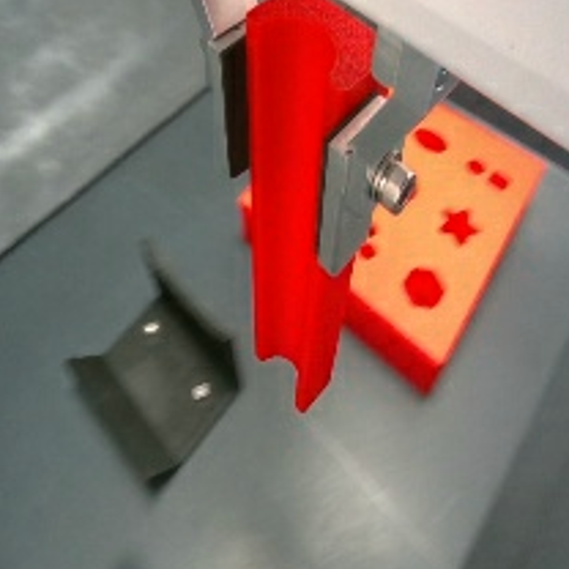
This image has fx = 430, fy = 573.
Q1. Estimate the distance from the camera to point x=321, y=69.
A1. roughly 5.1in

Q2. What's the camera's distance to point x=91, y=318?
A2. roughly 17.3in

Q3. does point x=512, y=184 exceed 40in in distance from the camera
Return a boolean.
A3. false

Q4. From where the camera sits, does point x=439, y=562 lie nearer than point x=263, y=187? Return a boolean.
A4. false

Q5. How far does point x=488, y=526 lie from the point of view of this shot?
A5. roughly 13.3in

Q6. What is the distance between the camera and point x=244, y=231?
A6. roughly 18.6in

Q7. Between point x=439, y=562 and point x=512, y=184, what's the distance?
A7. roughly 11.3in

